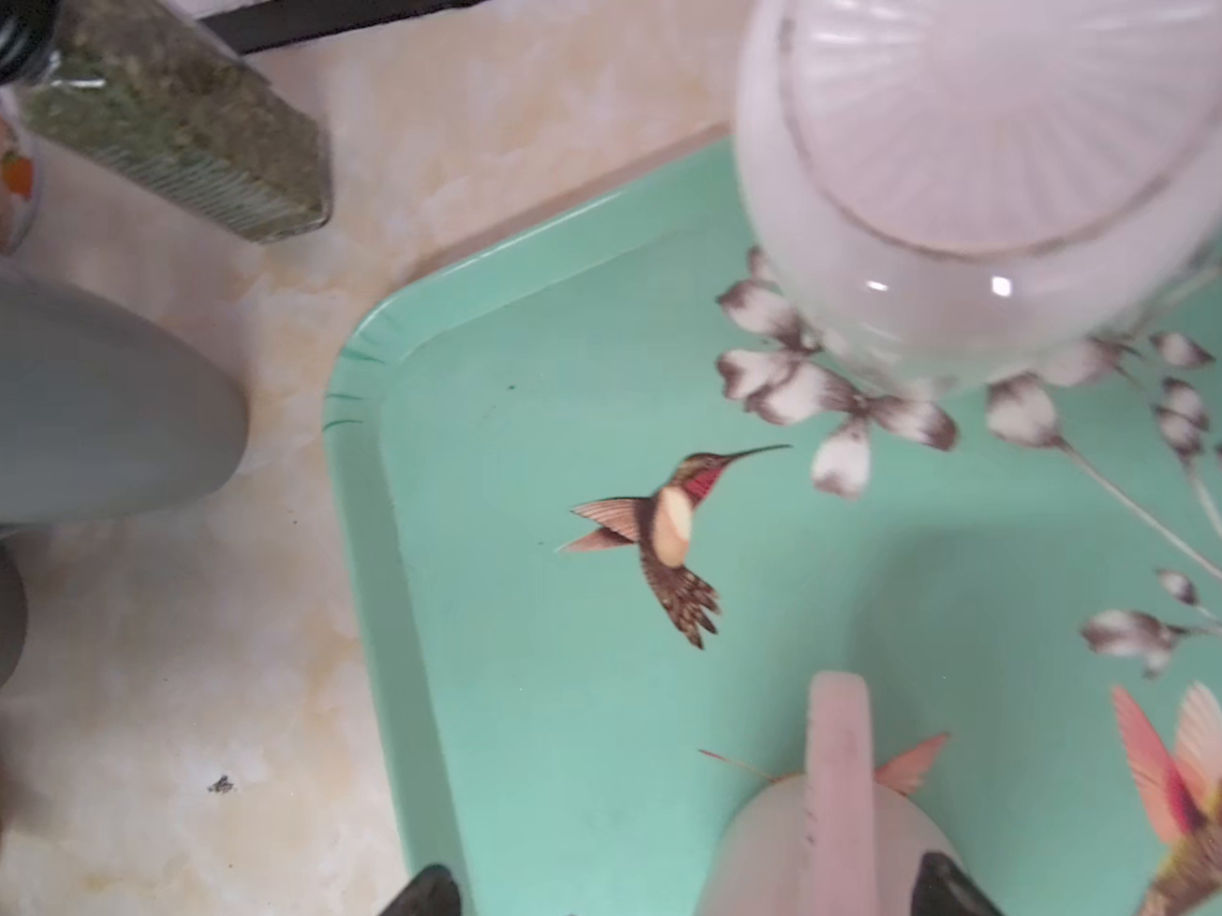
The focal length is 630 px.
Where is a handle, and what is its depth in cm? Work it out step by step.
Location: (841, 915)
Edges: (804, 847), (875, 847)
Apparent size = 875 − 804 = 71 px
True size ≈ 1.4 cm
Depth = focal length × true size / apparent size = 630 × 1.4 / 71 = 12.4 cm
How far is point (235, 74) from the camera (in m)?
0.216
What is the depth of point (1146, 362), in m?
0.176
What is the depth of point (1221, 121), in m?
0.097
